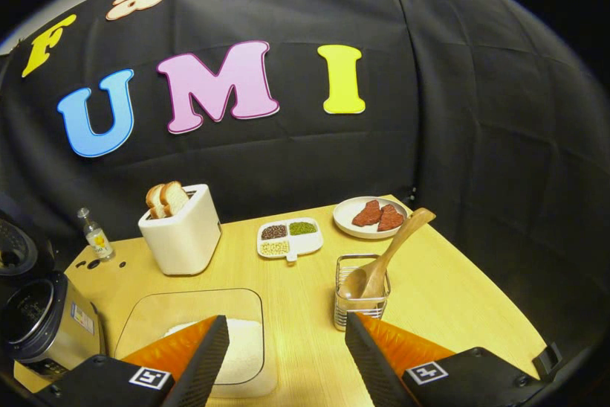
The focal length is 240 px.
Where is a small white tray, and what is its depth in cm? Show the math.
Location: (303, 242)
Edges: (255, 245), (321, 235)
Span in the image = sqrt((321 - 255)^2 + (245 - 235)^2) = 67 px
Physical span: about 16.4 cm
Distance from the camera = focal length * physical span / span in the image = 240 * 16.4 / 67 = 58.7 cm
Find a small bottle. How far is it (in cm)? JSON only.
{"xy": [95, 235], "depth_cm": 56.0}
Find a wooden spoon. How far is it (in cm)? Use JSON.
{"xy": [362, 285], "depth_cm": 30.8}
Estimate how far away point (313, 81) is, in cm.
67.8
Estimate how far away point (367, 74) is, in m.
0.696
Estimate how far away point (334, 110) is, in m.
0.738
